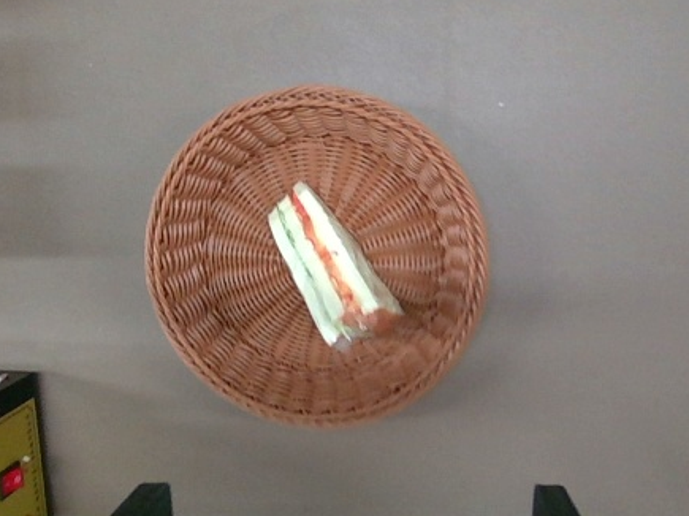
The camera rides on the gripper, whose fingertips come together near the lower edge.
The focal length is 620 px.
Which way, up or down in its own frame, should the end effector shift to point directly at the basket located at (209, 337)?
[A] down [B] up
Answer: [A] down
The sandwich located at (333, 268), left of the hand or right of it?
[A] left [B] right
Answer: [A] left
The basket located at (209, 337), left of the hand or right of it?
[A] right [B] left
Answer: [B] left
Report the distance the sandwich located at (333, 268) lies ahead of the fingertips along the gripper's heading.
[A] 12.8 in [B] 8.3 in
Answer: [A] 12.8 in
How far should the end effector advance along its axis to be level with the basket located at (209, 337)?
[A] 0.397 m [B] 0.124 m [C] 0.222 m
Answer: [A] 0.397 m
